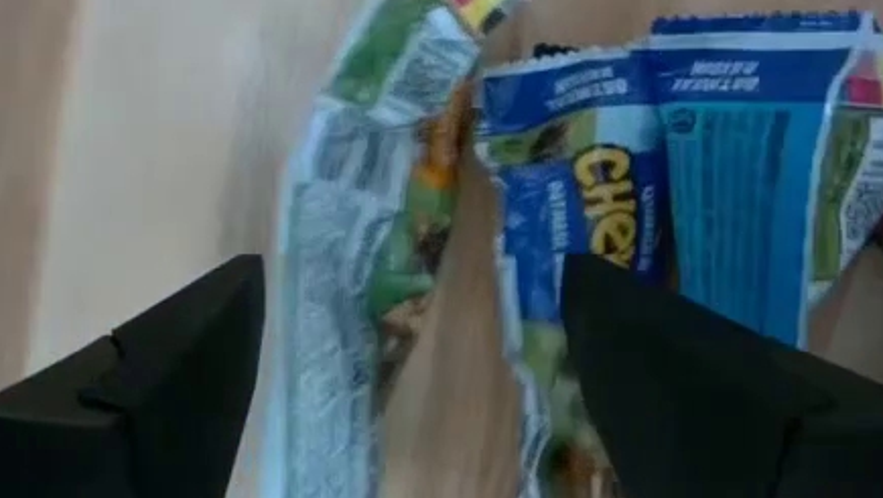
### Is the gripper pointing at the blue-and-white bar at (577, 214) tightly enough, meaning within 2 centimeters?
Nope

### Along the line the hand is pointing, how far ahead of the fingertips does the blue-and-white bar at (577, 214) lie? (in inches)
About 0.8 inches

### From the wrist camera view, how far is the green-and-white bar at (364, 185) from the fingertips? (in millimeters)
About 28 millimeters

